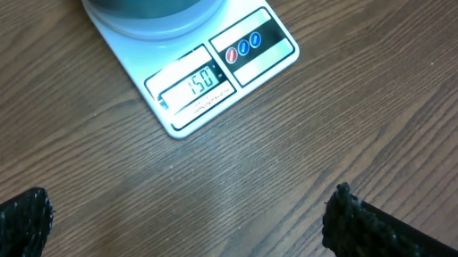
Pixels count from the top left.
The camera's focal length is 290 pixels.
Q: Compute the displacement from the fingertips to the bowl at (157, 4) in the end-effector frame. Roughly is fine.
A: 3 cm left / 4 cm up / 15 cm forward.
Q: How much does the wrist need to advance for the fingertips to be even with the white scale at (199, 55)? Roughly is fine.
A: 19 cm.
